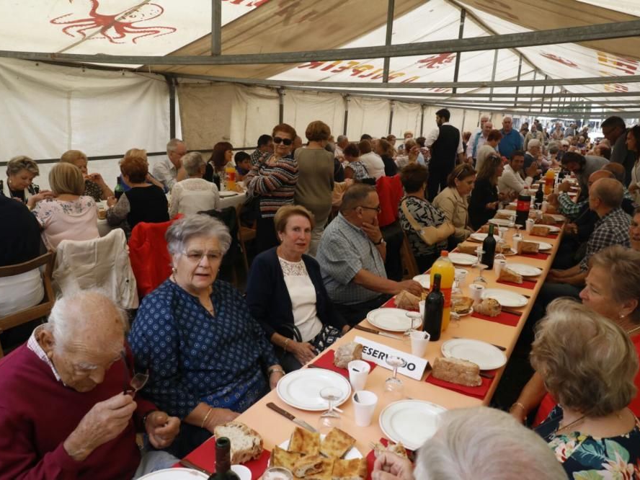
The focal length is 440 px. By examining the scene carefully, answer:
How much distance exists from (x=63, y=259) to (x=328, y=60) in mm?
2400

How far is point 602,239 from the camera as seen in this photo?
3386 mm

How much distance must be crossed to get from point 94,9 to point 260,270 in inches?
120

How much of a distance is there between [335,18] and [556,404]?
14.5 feet

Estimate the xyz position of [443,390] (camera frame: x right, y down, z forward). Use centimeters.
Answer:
(48, 58, 168)

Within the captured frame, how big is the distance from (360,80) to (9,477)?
783 cm

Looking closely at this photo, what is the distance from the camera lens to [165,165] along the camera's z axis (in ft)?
20.1

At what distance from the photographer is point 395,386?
5.34 feet

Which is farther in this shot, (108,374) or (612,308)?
(612,308)

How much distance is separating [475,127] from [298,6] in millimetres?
19826

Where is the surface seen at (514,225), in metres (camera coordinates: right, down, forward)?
(2.04, -0.16, 4.54)

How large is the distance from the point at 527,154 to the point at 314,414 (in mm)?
8226

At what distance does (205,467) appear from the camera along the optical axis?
1260mm

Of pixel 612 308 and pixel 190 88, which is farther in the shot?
pixel 190 88

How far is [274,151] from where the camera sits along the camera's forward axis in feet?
14.2

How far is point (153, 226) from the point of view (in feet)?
12.0

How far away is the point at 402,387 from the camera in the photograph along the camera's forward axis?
1.64 metres

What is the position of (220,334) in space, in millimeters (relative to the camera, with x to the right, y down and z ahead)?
(-438, 420, 1945)

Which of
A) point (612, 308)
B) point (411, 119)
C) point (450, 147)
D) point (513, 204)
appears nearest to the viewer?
point (612, 308)

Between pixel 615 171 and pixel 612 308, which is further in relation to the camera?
pixel 615 171

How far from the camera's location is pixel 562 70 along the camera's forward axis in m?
8.90

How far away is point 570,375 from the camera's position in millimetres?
1267

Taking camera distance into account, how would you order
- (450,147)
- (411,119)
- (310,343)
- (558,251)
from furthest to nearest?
(411,119) > (450,147) > (558,251) > (310,343)
